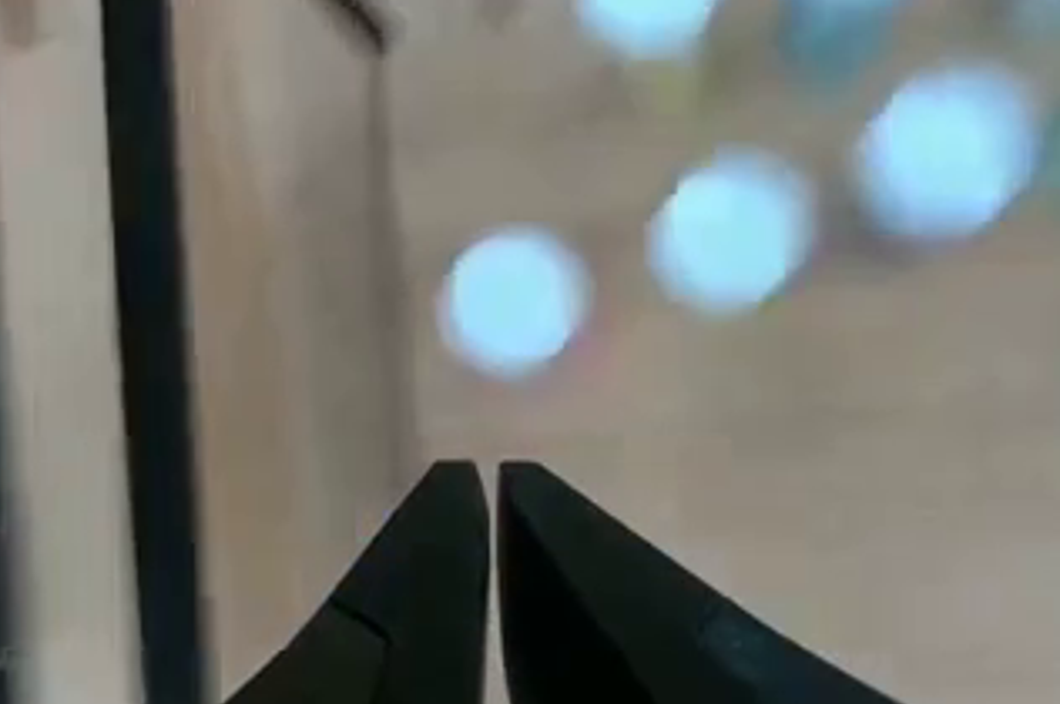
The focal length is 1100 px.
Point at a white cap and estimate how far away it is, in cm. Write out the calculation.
Pixel: (940, 159)
Endpoints: (857, 152), (1034, 152)
Apparent size = 1034 − 857 = 177 px
Real size ≈ 2.9 cm
Depth = focal length × real size ÷ apparent size = 1100 × 2.9 ÷ 177 = 18.0 cm
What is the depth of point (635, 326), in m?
0.27
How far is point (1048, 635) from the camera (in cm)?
23.4
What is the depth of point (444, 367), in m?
0.28
